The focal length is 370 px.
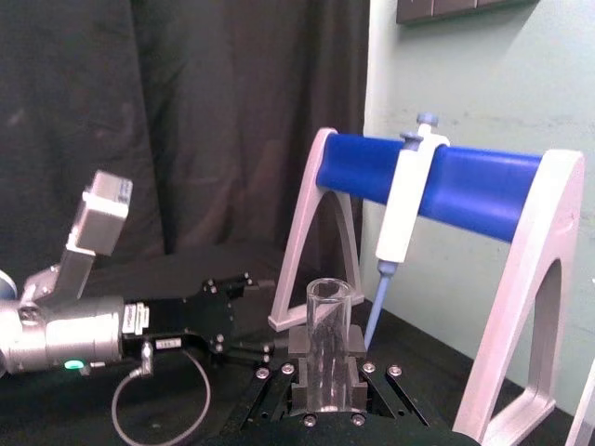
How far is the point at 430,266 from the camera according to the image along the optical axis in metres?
0.858

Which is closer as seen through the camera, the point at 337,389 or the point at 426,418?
the point at 426,418

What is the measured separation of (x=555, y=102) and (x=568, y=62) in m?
0.060

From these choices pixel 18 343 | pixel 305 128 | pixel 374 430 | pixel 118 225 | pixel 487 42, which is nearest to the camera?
pixel 374 430

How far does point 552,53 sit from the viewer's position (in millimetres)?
586

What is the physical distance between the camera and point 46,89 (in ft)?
1.854

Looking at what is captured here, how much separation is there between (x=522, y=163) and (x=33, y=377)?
0.545 metres

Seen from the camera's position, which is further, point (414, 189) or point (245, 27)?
point (245, 27)

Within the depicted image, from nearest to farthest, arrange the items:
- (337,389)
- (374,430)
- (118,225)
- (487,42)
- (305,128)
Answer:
1. (374,430)
2. (337,389)
3. (118,225)
4. (487,42)
5. (305,128)

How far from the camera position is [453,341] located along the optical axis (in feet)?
2.775

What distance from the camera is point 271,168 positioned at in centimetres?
83.6

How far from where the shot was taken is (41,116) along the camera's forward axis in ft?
1.878

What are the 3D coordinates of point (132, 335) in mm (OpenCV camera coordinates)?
(-140, 96, 309)

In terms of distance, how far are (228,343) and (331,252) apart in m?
0.669

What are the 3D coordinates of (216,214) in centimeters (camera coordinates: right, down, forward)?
(-17.8, -2.1, 80.6)

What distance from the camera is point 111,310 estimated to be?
1.017ft

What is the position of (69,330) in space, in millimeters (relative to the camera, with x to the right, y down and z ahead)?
(-182, 85, 290)

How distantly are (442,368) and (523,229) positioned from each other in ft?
0.840

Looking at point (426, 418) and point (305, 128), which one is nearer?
point (426, 418)

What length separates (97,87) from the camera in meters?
0.598

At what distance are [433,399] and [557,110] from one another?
50.8cm

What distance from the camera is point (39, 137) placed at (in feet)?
1.903

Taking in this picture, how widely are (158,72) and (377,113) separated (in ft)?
1.632
